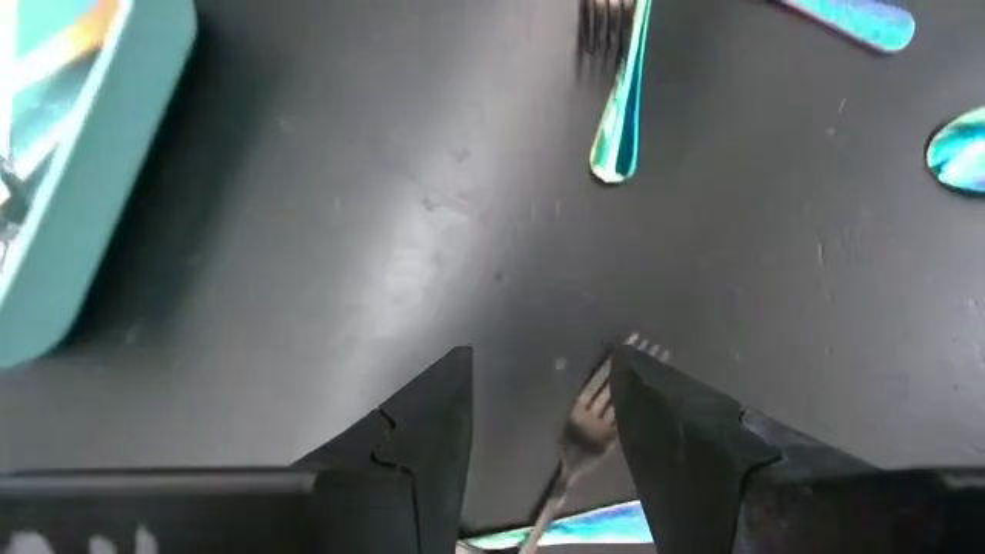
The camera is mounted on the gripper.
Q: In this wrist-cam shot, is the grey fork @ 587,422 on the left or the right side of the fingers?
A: Right
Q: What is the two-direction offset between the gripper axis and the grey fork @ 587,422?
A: 0.028 metres to the right, then 0.074 metres down
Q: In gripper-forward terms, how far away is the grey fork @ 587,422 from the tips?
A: 0.084 metres
